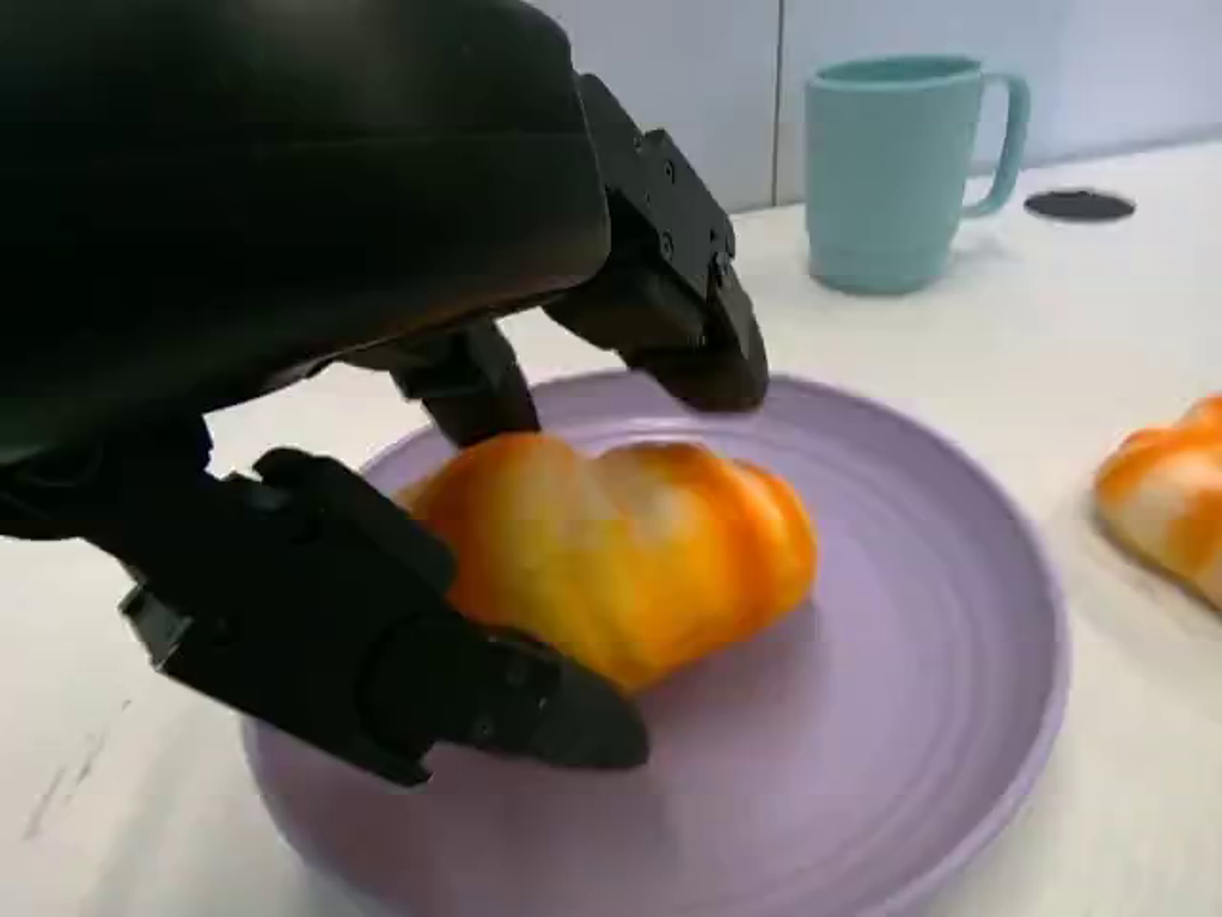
Judged by distance to the camera, the teal mug versus the lavender plate at (842,755) is farther.
Sliding the teal mug over to the lavender plate at (842,755) would move it in the image in this vertical direction: down.
To sit at the horizontal centre of the frame, the teal mug should move left.
